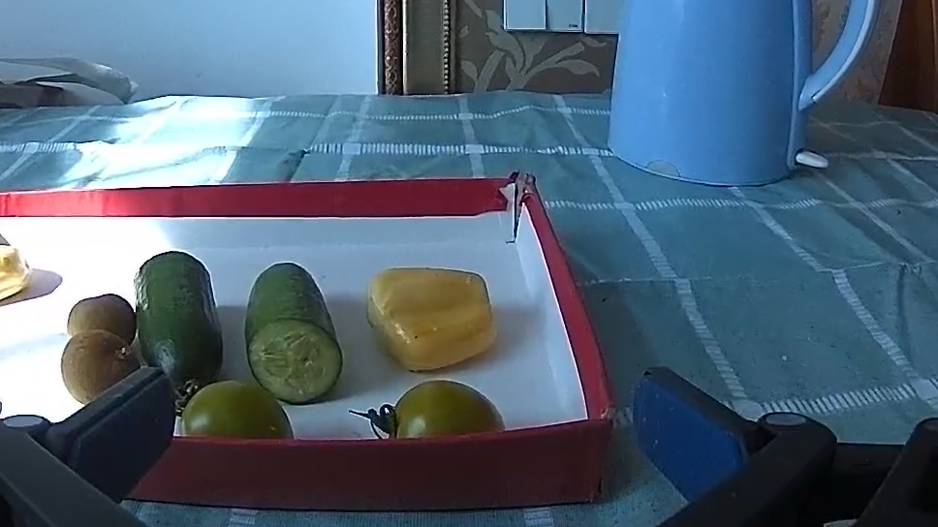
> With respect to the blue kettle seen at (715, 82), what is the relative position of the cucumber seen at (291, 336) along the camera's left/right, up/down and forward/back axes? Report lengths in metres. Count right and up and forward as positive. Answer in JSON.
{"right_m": -0.250, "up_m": -0.128, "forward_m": -0.207}
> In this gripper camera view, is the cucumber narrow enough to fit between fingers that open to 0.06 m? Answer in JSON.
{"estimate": true}
